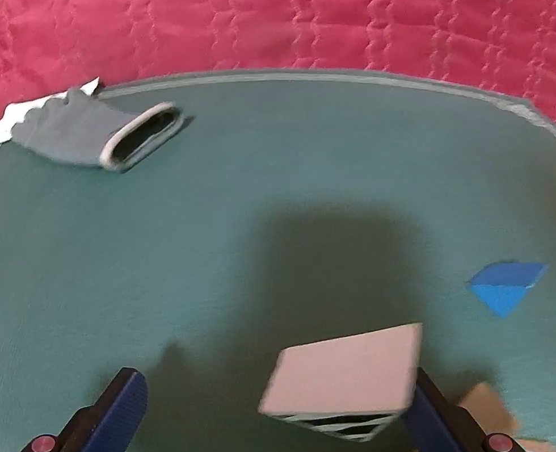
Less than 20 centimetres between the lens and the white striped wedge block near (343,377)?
Yes
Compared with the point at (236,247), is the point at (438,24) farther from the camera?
Yes
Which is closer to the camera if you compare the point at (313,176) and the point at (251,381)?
The point at (251,381)
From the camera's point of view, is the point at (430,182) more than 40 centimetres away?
No
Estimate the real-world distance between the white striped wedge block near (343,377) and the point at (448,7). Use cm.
50.1 centimetres
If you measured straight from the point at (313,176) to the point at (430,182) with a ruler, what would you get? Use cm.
8.6 centimetres
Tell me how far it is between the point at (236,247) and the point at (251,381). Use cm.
7.4 centimetres
